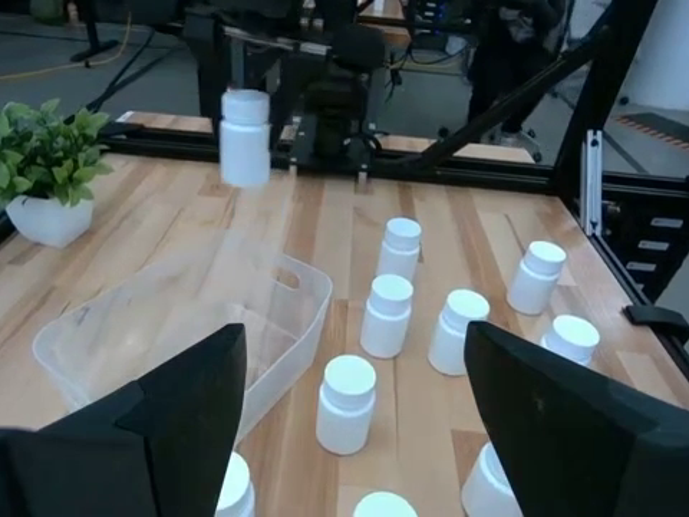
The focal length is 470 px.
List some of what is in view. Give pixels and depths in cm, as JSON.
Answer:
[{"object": "basket", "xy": [167, 338], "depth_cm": 42.1}]

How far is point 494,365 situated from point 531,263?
41.4cm

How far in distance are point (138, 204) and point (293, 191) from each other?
0.706 feet

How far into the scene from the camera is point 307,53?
0.34 metres

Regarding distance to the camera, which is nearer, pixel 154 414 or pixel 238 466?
pixel 154 414

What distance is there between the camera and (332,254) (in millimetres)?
556

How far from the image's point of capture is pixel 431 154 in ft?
2.42

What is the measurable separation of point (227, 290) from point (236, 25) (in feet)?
0.84

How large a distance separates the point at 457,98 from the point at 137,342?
11.704ft

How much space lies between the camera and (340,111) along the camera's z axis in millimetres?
684

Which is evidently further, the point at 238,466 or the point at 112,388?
the point at 112,388

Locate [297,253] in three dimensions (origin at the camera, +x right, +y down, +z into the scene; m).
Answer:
(-0.056, -0.006, 0.552)

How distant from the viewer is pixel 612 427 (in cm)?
6.3

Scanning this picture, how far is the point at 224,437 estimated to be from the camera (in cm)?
8.6

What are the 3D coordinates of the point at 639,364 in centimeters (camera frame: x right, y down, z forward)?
(28.2, 10.1, 45.7)

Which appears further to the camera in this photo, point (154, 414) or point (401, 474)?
point (401, 474)

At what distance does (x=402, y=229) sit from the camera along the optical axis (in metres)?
0.48

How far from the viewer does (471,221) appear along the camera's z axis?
659mm
